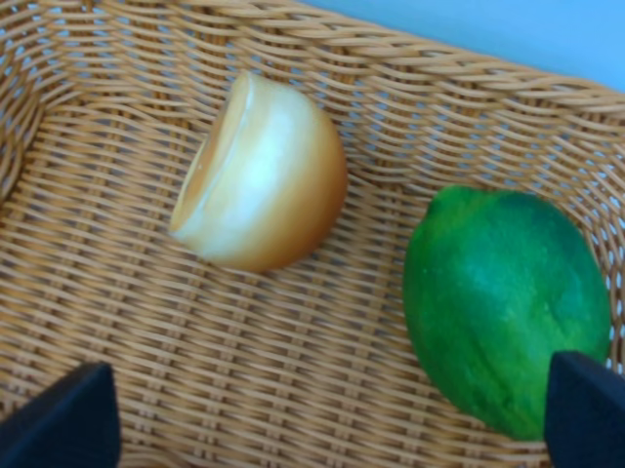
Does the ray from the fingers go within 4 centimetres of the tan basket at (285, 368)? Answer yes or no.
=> No.
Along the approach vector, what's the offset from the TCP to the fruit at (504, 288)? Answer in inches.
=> Roughly 2.5 inches.
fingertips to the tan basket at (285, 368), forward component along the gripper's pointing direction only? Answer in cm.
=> Roughly 9.1 centimetres.
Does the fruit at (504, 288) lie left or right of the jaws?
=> Right.
